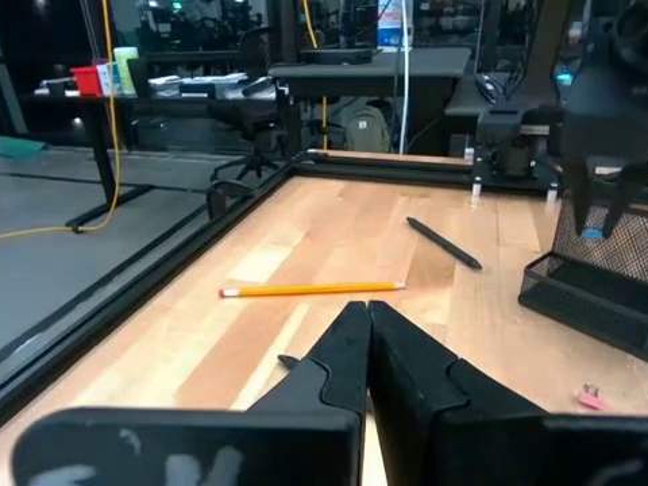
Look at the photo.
The camera sees pixel (65,394) at a depth of 0.32 m.
Pixel (24,135) lies at roughly 4.46 m from the camera.
Pixel (389,31) sits 1.36 m from the camera.
Relative to the camera, pixel (575,390) sits at a depth of 0.32 m.
Along the camera's viewing axis, pixel (65,201) is 3.04 m out.
A string stretched from pixel (24,135) to pixel (389,31) would measure 4.56 m.
Looking through the camera, pixel (200,60) is about 3.36 m away.
Pixel (95,200) lies at a distance from pixel (575,390) of about 3.30 m.
